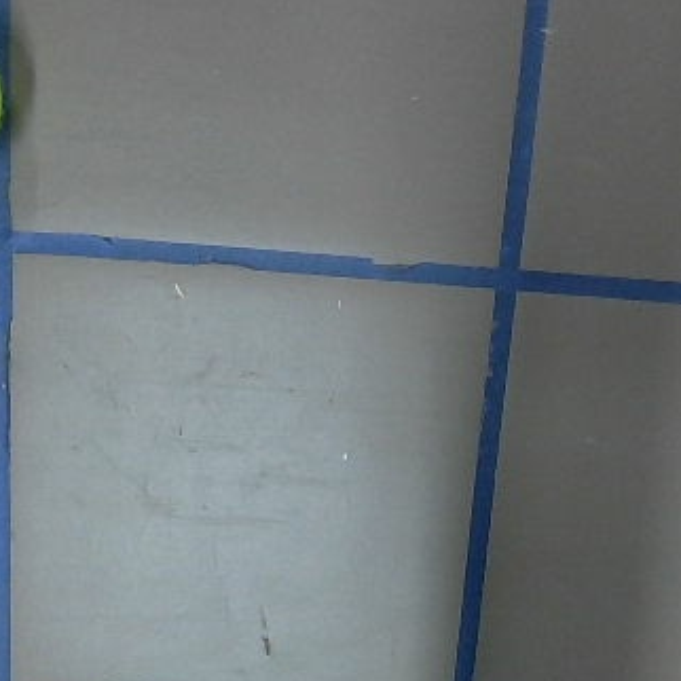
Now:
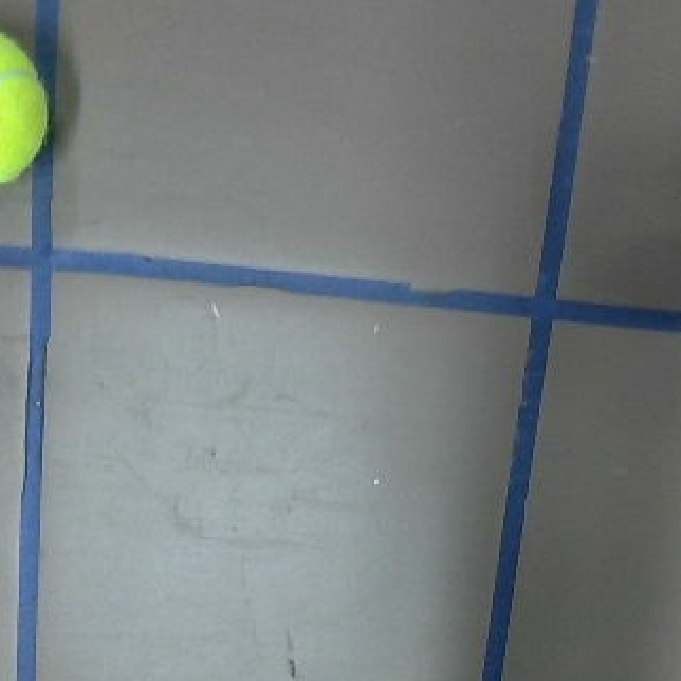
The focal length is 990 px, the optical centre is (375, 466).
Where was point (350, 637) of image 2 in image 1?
[323, 614]
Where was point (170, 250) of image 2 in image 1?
[130, 230]
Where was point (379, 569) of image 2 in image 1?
[351, 546]
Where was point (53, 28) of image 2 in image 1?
[6, 12]
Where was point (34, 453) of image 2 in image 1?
[2, 437]
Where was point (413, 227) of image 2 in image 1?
[374, 200]
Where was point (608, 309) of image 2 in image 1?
[571, 279]
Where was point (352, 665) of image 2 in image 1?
[326, 642]
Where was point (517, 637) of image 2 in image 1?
[490, 610]
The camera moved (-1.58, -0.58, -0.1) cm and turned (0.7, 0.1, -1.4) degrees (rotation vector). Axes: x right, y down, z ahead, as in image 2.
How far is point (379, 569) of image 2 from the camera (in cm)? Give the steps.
In image 1: (351, 546)
Lens distortion: small
Corrected for the turn = (351, 546) rotated by (-0.7, -0.1, 1.4) degrees = (347, 558)
Parallax in x = 347 - 379 = -32 px
Pixels from centre = 347 - 375 = -28 px
Depth = (focal length × move right - pixels from centre × move ahead) / parallax = (990 × (-1.58) - (-28) × (-0.1)) / (-32) = (-1564.2 - 2.8) / (-32) = -1567 / (-32) = 49.0 cm
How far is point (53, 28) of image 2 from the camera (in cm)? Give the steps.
In image 1: (6, 12)
Lens distortion: small
Corrected for the turn = (6, 12) rotated by (-0.7, -0.1, 1.4) degrees = (17, 17)
Parallax in x = 17 - 53 = -36 px
Pixels from centre = 17 - 375 = -358 px
Depth = (focal length × move right - pixels from centre × move ahead) / parallax = (990 × (-1.58) - (-358) × (-0.1)) / (-36) = (-1564.2 - 35.8) / (-36) = -1600 / (-36) = 44.4 cm
